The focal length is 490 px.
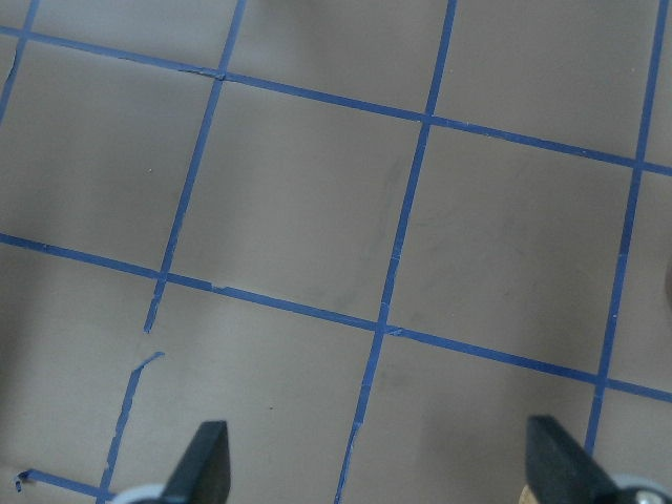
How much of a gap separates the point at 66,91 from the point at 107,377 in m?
0.329

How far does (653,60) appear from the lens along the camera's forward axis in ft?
1.781

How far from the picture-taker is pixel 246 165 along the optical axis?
0.546m

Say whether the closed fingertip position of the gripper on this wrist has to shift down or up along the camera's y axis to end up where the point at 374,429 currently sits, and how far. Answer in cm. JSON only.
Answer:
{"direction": "down", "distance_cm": 12.9}

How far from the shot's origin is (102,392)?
1.723 ft

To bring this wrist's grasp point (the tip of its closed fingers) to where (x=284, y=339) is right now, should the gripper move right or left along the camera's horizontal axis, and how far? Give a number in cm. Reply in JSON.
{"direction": "left", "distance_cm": 7.0}

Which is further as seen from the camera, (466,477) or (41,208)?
(41,208)

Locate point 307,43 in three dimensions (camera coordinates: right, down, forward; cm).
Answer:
(-3.6, -23.9, 55.9)

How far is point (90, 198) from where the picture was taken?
1.799 ft

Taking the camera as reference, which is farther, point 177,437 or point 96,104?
point 96,104

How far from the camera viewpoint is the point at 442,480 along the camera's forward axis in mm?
503

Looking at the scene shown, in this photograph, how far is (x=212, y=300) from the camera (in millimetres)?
531

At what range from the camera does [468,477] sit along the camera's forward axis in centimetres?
50.3

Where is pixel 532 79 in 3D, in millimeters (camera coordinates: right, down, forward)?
(218, -193, 545)

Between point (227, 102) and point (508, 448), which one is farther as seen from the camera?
point (227, 102)

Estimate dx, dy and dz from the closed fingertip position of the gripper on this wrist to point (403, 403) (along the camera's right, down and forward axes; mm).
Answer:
(57, 102, 353)

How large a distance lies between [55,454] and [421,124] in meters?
0.535

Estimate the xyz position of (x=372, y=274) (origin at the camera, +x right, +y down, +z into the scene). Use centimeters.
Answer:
(3.7, 2.4, 52.9)

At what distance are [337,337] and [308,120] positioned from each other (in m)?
0.244

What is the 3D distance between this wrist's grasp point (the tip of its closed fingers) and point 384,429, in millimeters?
375

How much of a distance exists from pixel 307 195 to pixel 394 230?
10.3cm

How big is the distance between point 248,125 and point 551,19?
36.4 centimetres

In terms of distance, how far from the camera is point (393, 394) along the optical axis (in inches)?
20.26

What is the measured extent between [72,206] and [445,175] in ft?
1.370

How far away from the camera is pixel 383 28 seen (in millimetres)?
557
